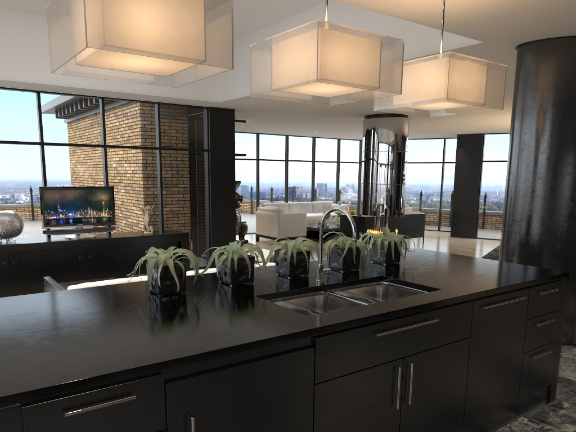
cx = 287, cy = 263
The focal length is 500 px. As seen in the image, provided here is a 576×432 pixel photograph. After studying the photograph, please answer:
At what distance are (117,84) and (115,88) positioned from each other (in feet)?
0.19

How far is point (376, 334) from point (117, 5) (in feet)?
5.11

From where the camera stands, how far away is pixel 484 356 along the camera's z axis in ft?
8.69

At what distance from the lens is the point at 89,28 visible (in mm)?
1591

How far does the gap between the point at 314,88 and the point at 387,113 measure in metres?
6.84

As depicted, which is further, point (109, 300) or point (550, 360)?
point (550, 360)

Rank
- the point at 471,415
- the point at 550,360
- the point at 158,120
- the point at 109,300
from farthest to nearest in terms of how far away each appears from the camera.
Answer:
1. the point at 158,120
2. the point at 550,360
3. the point at 471,415
4. the point at 109,300

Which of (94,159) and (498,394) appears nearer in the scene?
(498,394)

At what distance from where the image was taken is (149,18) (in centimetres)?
170

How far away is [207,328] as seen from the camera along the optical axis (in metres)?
1.88

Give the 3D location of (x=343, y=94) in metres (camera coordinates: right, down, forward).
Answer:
(0.30, -0.91, 2.67)

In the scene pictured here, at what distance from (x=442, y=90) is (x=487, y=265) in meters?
1.22

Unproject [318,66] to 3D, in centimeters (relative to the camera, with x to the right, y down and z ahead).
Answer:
(13, -85, 214)

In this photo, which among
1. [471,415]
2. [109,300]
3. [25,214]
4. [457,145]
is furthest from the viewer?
[457,145]

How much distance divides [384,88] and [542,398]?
7.20ft

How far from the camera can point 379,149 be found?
9.05m

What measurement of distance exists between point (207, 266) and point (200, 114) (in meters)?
6.31

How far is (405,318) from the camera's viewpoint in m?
2.21

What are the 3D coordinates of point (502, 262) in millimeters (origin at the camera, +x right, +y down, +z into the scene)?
(1467, -8, 3404)

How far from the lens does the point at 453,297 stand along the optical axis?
94.9 inches

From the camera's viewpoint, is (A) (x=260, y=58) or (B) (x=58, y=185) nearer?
(A) (x=260, y=58)

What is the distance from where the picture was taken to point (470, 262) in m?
3.37

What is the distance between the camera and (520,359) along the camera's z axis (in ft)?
9.45
